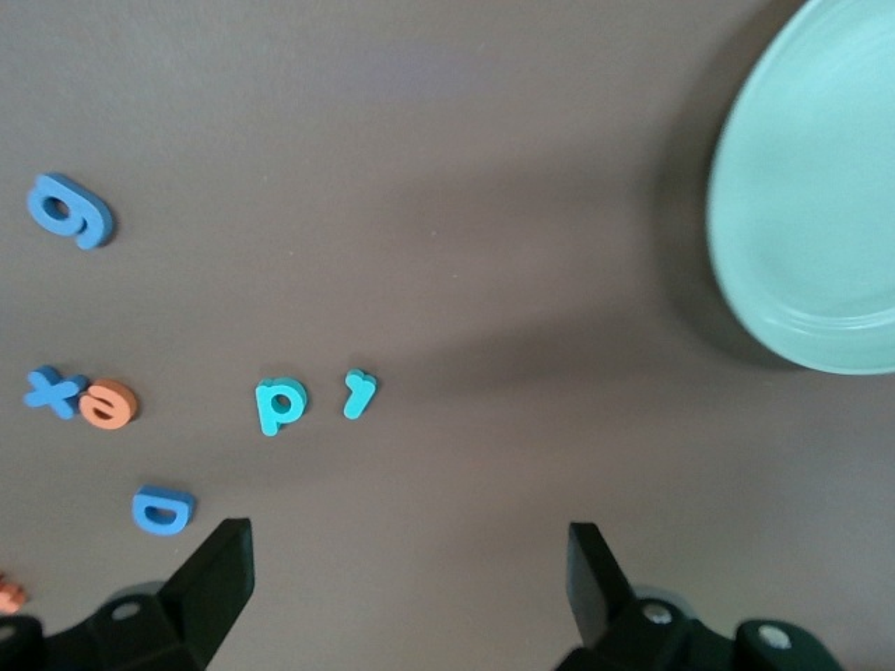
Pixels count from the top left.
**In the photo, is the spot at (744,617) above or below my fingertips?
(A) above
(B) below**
(B)

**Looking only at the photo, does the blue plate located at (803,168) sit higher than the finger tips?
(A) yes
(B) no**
(A)

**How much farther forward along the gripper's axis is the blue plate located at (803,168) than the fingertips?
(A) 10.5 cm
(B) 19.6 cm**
(A)

